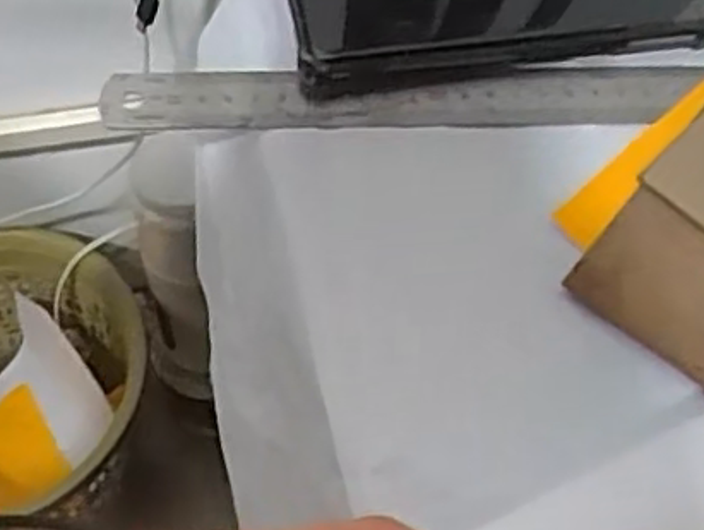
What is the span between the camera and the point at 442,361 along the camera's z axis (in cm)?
33.5

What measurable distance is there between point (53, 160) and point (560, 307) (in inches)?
22.92

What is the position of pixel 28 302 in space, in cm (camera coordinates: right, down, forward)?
(-30.8, 3.6, 96.3)

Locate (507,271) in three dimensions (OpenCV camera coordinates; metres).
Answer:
(0.053, 0.002, 0.349)

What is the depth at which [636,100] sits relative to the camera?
38.7cm

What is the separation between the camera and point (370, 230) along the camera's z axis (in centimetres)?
36.1

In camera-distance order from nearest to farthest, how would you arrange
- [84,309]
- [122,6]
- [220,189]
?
[220,189]
[122,6]
[84,309]

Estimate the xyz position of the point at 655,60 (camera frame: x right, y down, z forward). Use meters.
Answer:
(0.117, -0.079, 0.396)

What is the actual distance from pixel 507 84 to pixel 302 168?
0.278 ft

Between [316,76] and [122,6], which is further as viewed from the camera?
[122,6]

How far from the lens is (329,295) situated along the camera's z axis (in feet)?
1.151

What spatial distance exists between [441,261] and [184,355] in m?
0.646

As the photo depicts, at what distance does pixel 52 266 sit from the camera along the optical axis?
92.7cm

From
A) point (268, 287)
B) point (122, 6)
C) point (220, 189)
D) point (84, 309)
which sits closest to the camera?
point (268, 287)

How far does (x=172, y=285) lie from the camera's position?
842mm

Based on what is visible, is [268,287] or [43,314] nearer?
[268,287]

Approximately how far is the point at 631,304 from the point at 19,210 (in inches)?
24.36

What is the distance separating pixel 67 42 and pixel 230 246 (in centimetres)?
36.4

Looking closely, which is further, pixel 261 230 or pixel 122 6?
pixel 122 6

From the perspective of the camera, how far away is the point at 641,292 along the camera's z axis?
0.347 m

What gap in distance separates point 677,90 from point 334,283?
15.2 cm

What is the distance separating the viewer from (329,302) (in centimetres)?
35.0

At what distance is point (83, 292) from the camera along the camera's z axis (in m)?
0.946
